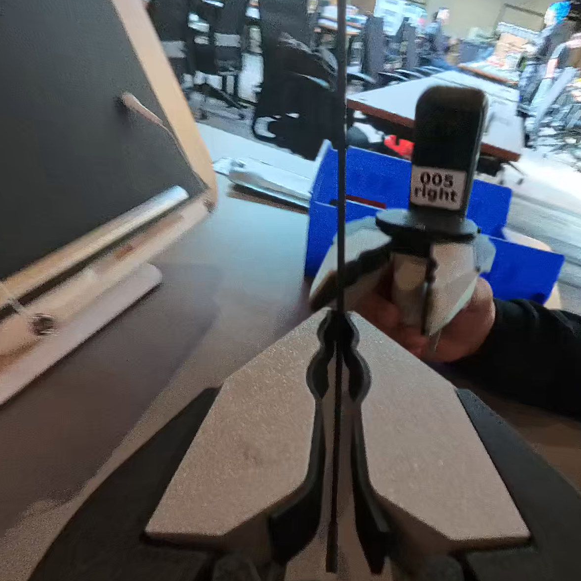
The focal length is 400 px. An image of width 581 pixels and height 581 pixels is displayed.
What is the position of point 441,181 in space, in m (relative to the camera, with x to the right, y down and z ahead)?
(0.111, -0.076, 0.291)

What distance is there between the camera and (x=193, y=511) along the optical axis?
65 mm

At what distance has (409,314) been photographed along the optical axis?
27.8cm

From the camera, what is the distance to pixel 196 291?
0.43 m

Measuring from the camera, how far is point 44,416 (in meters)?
0.28

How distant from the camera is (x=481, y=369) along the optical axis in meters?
0.35

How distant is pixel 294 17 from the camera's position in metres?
2.23

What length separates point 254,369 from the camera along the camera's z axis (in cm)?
10.2

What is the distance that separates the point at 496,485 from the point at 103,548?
2.62 inches

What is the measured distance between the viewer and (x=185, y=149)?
1.307 feet

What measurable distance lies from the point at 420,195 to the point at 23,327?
26.3cm

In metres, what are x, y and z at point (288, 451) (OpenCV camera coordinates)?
(0.000, 0.032, 0.076)

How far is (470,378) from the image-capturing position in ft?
1.21

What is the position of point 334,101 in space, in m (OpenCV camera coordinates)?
(0.226, -0.854, 2.012)

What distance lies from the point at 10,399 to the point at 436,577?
1.041 ft

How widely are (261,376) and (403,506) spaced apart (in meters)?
0.05
